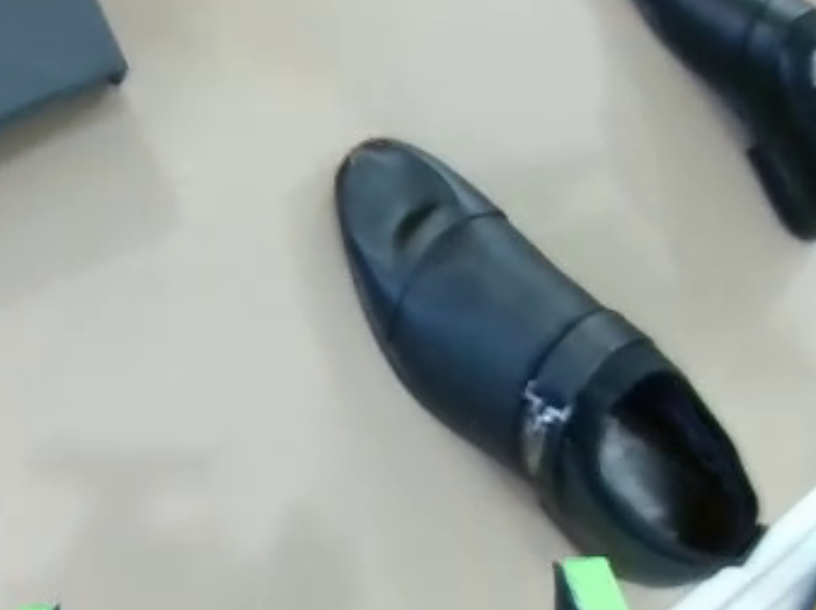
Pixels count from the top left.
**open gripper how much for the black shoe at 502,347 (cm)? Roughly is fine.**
9 cm

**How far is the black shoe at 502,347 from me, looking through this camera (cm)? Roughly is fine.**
39 cm

